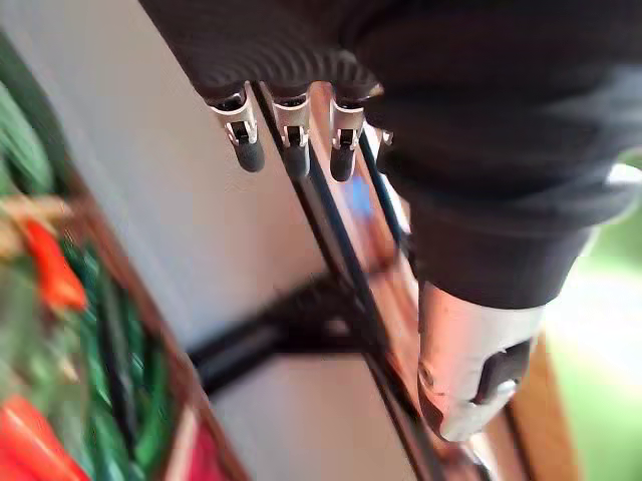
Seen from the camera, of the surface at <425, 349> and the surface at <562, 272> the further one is the surface at <425, 349>.
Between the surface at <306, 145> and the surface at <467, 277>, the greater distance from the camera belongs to the surface at <306, 145>.
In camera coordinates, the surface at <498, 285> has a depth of 65mm.
